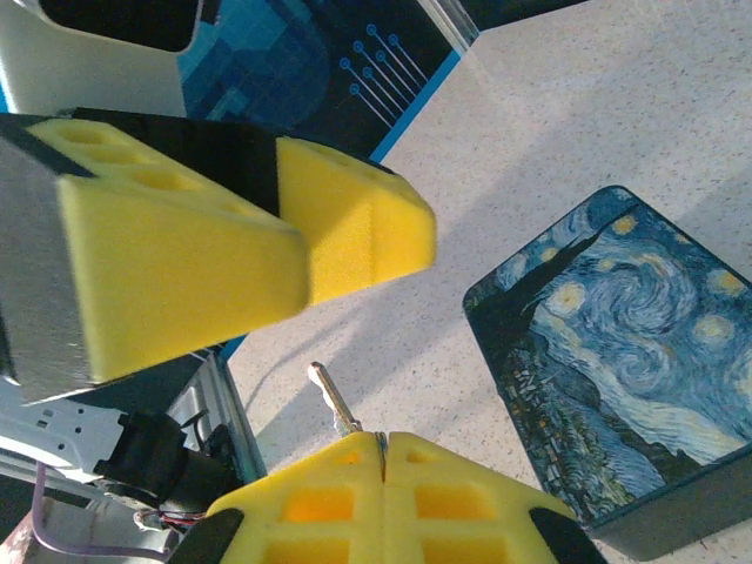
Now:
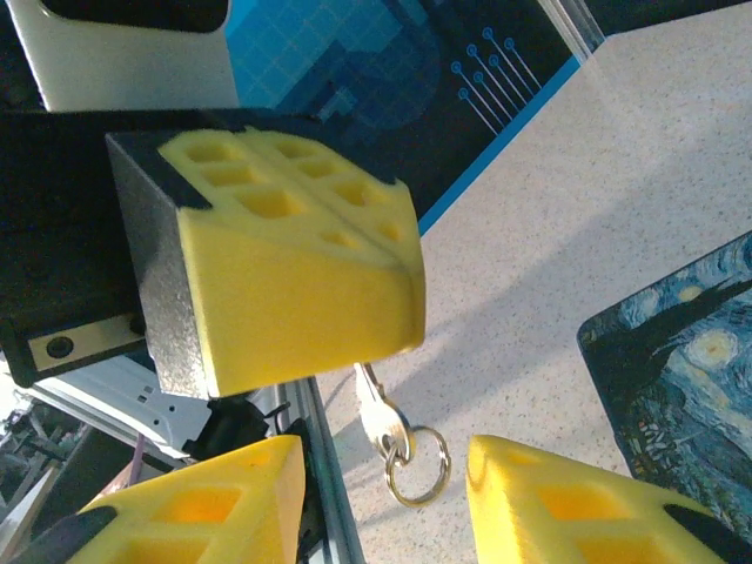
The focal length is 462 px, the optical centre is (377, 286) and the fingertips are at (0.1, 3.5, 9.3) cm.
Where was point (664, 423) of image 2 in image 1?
[533, 368]
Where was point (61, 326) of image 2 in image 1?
out of view
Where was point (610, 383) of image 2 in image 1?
[490, 341]
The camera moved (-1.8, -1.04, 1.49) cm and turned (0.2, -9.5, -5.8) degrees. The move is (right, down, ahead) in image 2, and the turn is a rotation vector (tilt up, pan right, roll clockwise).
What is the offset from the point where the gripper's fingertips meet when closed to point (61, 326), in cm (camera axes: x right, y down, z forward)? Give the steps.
Same point in image 1: out of view, so can't triangulate
Estimated depth ≈ 11.7 cm
Right of the camera = (x − centre x) × depth / focal length = (61 − 377) × 11.7 / 462 = -8.0 cm
Down from the camera = (y − centre y) × depth / focal length = (326 − 286) × 11.7 / 462 = 1.0 cm
From the fingertips = (right, down, depth) − fingertips = (-8.0, 1.0, 11.7) − (0.1, 3.5, 9.3) = (-8.1, -2.5, 2.4) cm
Would closing now pinch that exact spot? no
